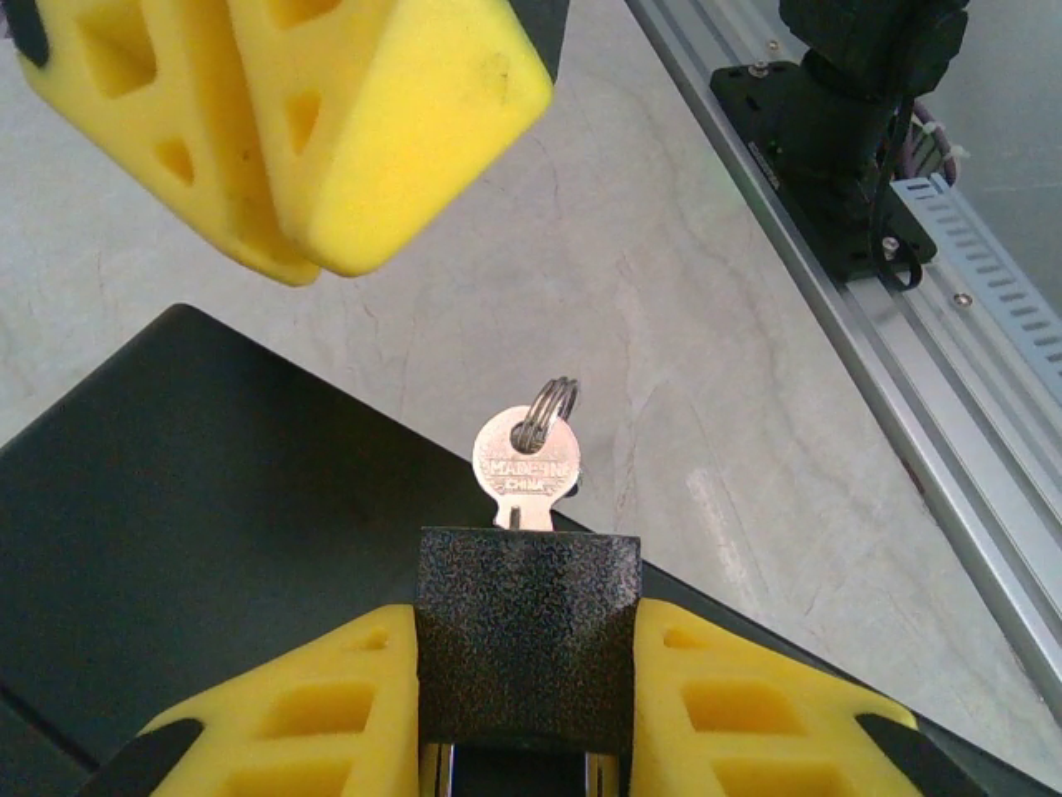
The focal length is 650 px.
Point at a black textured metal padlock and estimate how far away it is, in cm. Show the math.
Position in the image: (528, 664)
Opposite edges: (518, 746), (531, 532)
Apparent size = √((531 - 518)² + (746 - 532)²) = 214 px
Physical size ≈ 2.6 cm
Distance = focal length × physical size / apparent size = 650 × 2.6 / 214 = 7.9 cm
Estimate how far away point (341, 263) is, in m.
0.08
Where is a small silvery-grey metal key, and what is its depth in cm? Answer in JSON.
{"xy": [526, 470], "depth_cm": 9.7}
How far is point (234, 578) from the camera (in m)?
0.11
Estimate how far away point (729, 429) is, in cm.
33.0
